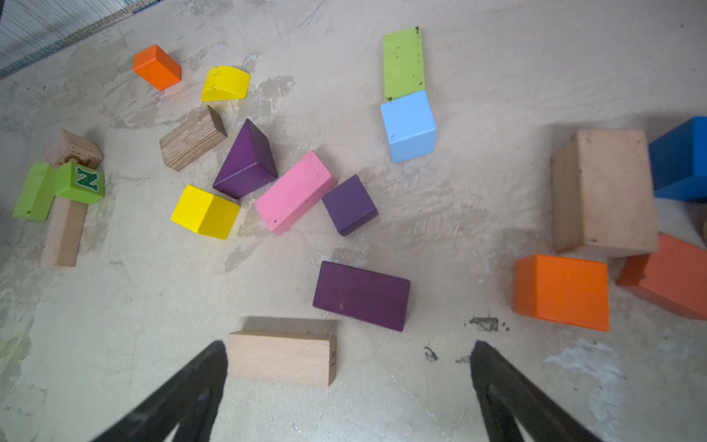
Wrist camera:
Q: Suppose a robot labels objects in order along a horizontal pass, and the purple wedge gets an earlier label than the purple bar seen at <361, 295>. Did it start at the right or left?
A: left
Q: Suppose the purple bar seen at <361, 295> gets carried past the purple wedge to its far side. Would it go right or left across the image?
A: left
